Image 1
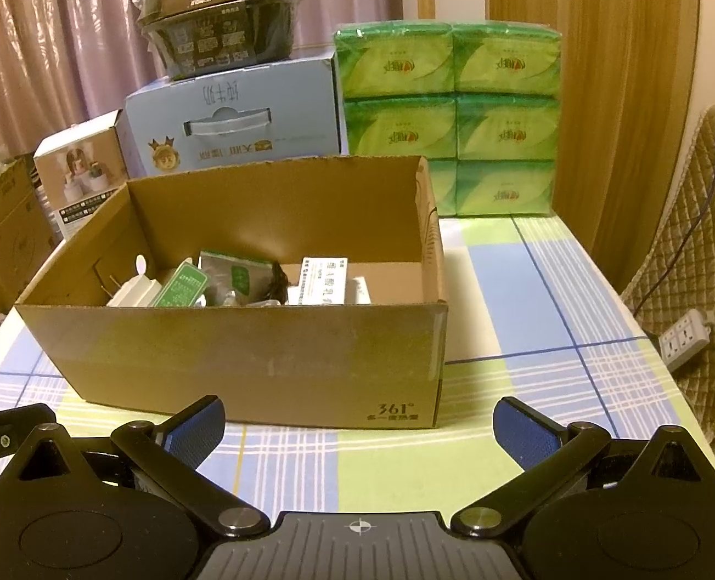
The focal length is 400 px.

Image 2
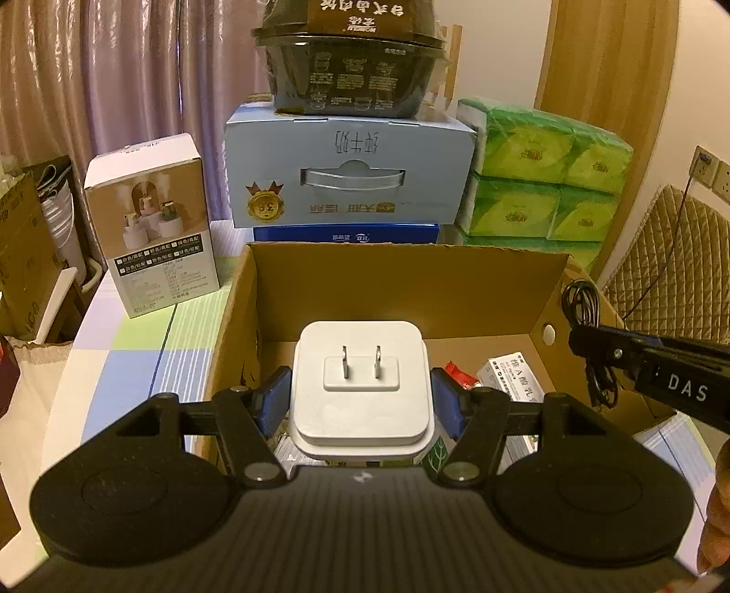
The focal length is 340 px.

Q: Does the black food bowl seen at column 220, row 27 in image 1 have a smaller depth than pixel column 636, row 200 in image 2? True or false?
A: true
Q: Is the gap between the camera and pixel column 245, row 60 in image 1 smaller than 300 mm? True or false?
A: false
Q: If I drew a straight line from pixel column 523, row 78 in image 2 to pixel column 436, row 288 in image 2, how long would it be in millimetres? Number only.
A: 528
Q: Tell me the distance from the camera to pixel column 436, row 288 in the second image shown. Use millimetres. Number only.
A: 328
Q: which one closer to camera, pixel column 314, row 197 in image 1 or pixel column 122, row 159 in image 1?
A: pixel column 314, row 197 in image 1
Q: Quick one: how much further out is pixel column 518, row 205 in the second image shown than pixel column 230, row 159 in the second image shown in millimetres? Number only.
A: 81
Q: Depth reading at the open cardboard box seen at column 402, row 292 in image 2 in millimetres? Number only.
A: 328
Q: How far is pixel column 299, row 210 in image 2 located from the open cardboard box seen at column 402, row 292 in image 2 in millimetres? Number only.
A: 145
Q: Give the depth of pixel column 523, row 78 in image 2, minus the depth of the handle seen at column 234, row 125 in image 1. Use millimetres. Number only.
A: 71
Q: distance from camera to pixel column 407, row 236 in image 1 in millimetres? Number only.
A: 426
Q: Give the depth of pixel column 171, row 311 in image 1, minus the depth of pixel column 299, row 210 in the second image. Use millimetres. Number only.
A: -138
